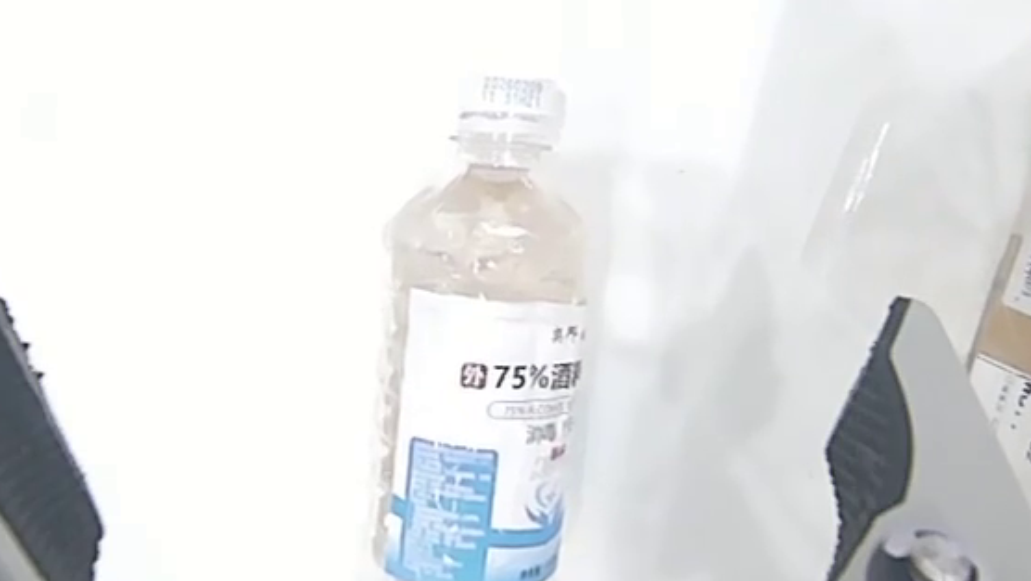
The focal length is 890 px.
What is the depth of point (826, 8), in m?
0.289
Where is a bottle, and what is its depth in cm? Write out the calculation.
Location: (483, 392)
Opposite edges: (380, 363), (583, 381)
Size in the image = √((583 - 380)² + (381 - 363)²) = 204 px
Actual size ≈ 6.1 cm
Distance = focal length · actual size / size in the image = 890 · 6.1 / 204 = 26.6 cm
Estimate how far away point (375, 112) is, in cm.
30.7
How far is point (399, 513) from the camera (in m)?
0.268
